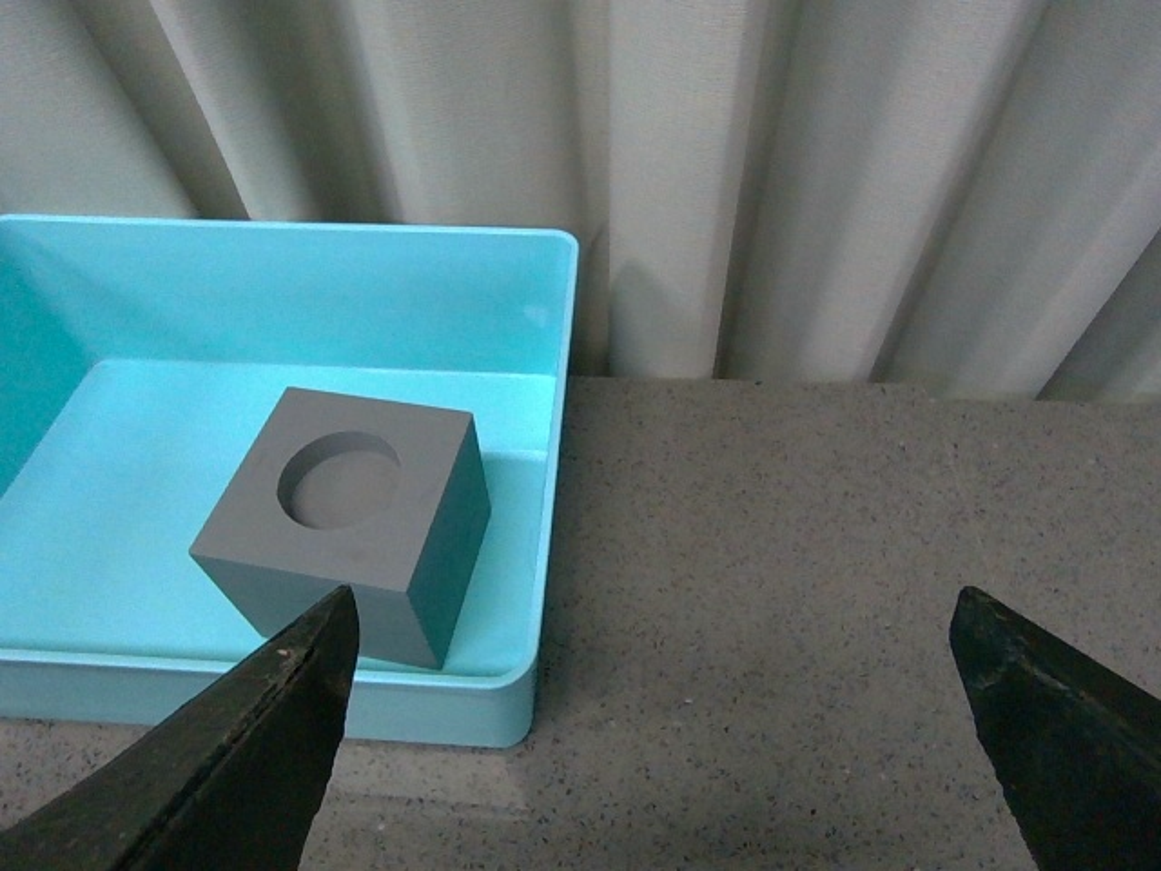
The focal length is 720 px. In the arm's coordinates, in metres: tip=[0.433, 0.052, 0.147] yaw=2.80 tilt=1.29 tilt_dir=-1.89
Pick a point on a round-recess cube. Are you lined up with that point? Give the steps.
Round-recess cube: pixel (343, 527)
Spot straight below the gripper: below the image
Gap right in the image ~ -0.112 m
Gap up in the image ~ 0.125 m
Image right, in the arm's axes = (cos(yaw), sin(yaw)) = (cos(2.80), sin(2.80)) = (-0.942, 0.335)
Image up, in the arm's axes = (-sin(yaw), cos(yaw)) = (-0.335, -0.942)
Move = gap right * image right + gap up * image up = -0.112 * (-0.942, 0.335) + 0.125 * (-0.335, -0.942) = (0.064, -0.155) m
Target = tip + move = (0.433, 0.052) + (0.064, -0.155) = (0.497, -0.103) m
Length of the move = sqrt(0.064**2 + (-0.155)**2) = 0.168 m
Lined up (within 0.02 m)? 0.168 >= 0.02, so no
